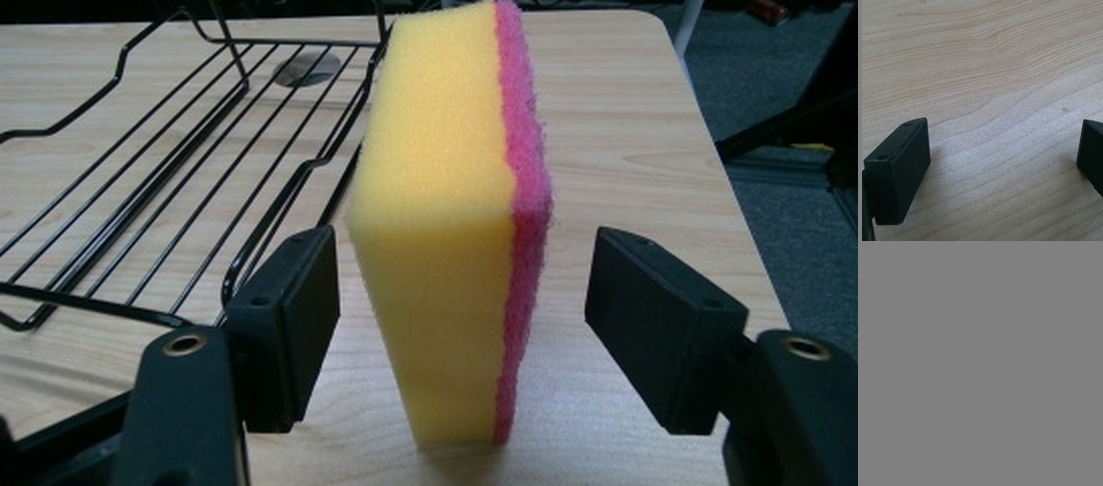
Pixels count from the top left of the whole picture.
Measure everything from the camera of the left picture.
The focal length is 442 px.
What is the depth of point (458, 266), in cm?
6.7
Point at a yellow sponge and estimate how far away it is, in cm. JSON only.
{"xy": [436, 226], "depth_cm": 6.2}
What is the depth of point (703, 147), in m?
0.23
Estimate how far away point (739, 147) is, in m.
1.05
